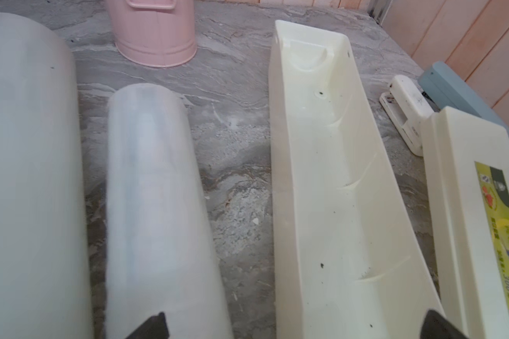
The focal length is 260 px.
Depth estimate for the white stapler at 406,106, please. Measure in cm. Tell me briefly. The camera is 32 cm from the white stapler at 406,106.
